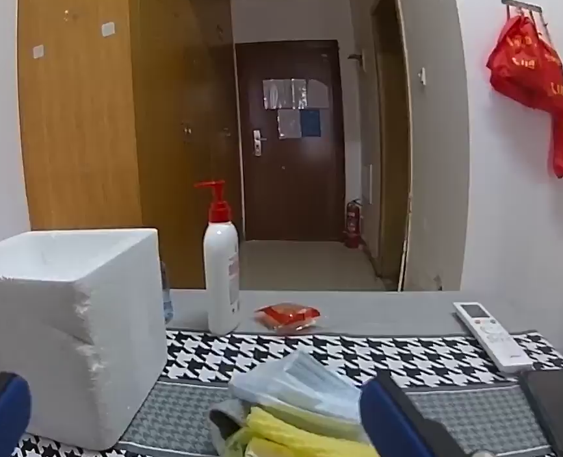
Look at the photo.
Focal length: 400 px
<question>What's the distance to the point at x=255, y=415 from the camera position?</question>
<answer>26.0cm or so.</answer>
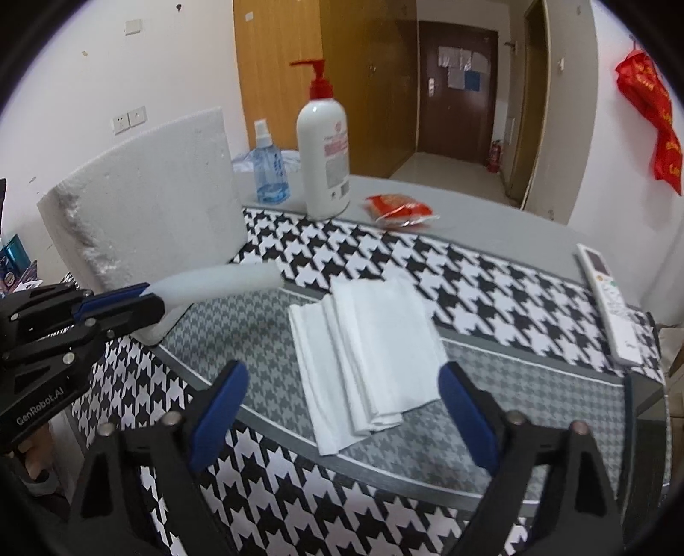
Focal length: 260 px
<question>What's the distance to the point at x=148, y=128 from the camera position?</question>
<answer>79.2cm or so.</answer>
